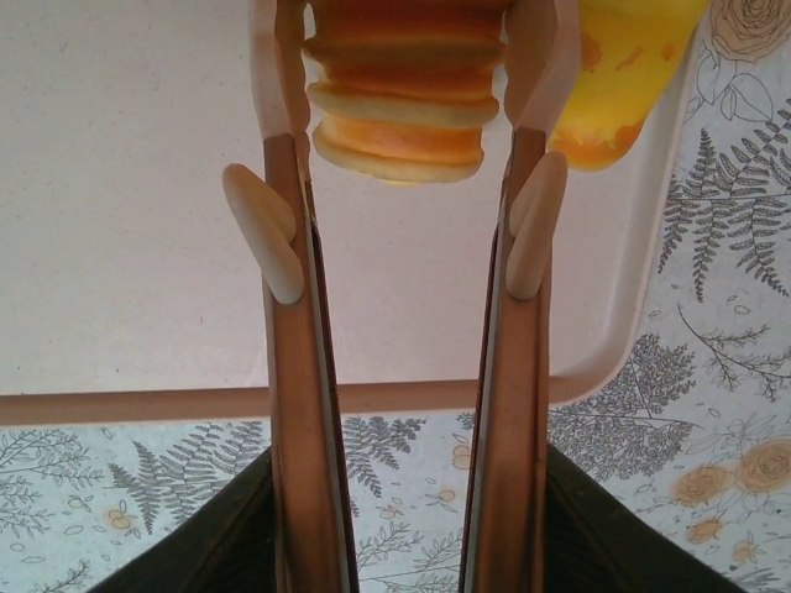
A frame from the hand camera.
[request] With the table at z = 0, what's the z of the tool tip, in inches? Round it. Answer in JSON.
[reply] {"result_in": 5}
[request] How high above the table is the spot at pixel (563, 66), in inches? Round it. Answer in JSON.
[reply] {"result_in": 3}
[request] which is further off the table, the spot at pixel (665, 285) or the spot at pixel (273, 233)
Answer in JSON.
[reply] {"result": "spot at pixel (273, 233)"}
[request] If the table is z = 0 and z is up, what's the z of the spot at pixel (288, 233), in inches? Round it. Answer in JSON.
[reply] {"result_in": 4}
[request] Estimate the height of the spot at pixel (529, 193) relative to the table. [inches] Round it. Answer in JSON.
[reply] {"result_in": 4}
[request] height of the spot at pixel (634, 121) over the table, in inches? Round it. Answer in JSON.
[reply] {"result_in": 1}
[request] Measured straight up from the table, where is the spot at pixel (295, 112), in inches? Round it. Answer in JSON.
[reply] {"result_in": 3}
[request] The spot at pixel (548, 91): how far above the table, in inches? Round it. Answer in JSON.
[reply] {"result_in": 3}
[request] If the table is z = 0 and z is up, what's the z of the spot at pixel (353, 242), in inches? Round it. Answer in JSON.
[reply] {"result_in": 0}
